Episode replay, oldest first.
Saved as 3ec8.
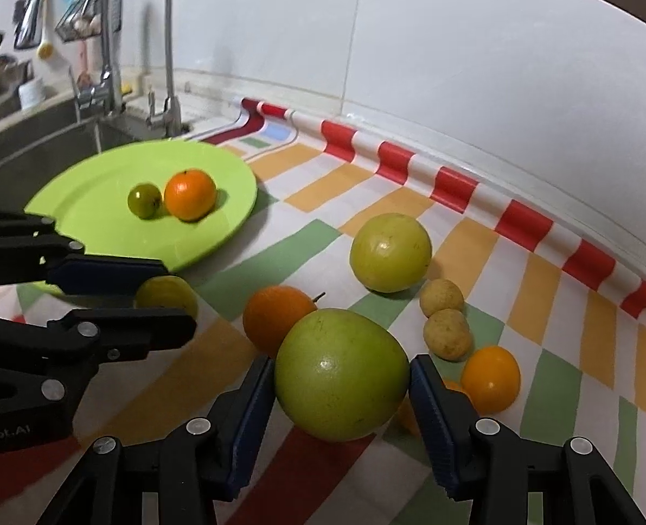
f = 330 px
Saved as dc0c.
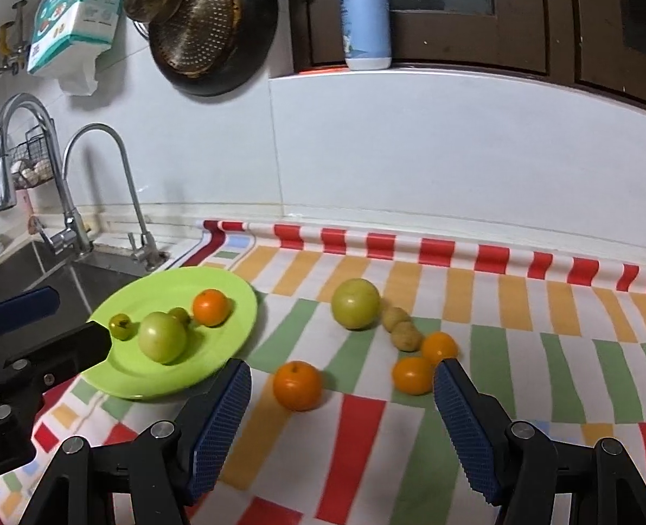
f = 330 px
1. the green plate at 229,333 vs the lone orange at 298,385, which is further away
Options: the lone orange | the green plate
the green plate
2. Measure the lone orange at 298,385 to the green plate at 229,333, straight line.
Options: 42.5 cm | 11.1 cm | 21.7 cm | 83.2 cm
11.1 cm
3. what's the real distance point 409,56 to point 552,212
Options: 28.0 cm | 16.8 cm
28.0 cm
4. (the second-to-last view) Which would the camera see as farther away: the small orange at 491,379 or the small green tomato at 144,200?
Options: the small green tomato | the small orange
the small green tomato
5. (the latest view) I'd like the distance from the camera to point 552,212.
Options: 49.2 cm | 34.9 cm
34.9 cm
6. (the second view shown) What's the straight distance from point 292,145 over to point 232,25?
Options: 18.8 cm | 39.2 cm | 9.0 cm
18.8 cm
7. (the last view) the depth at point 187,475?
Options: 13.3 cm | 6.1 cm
6.1 cm
